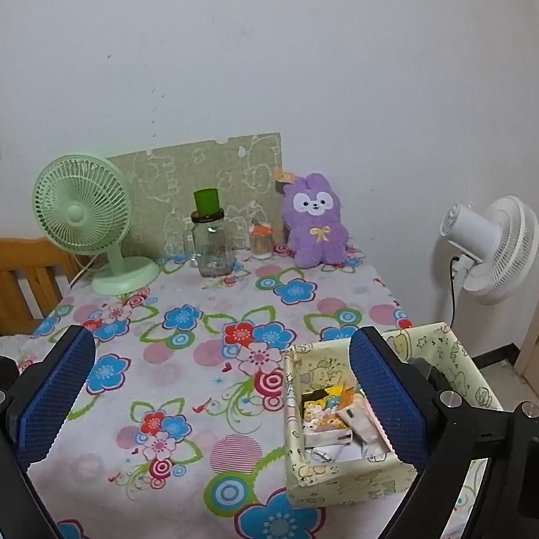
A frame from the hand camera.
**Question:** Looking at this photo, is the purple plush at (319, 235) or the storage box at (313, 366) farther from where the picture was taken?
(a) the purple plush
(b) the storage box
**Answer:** (a)

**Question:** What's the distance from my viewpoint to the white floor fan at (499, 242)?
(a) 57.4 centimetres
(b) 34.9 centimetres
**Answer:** (a)

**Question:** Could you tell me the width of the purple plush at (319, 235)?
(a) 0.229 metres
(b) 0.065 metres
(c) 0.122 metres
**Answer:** (c)

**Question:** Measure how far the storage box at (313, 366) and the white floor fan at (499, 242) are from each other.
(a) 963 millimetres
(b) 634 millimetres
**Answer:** (b)

